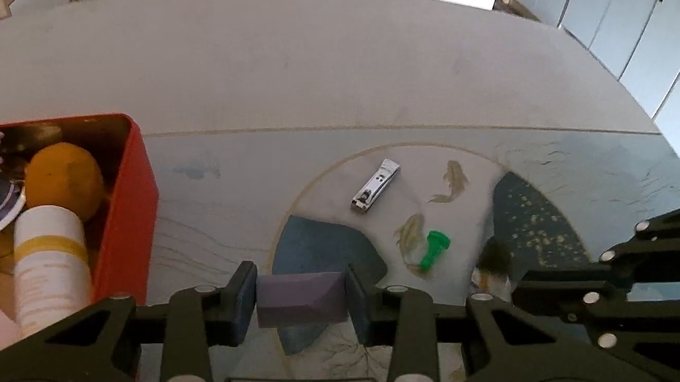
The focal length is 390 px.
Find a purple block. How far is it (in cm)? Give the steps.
Pixel: (311, 297)
Edges: (299, 274), (303, 323)
Size in pixels = √((303 − 299)² + (323 − 274)²) = 49 px
Actual size ≈ 1.8 cm
Depth = focal length × actual size ÷ size in pixels = 390 × 1.8 ÷ 49 = 14.3 cm
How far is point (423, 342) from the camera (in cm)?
7.4
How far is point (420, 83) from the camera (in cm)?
36.8
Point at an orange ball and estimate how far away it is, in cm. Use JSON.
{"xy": [64, 175], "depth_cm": 19.2}
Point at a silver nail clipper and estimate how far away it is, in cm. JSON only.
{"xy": [389, 168], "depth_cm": 28.2}
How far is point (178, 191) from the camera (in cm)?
26.3
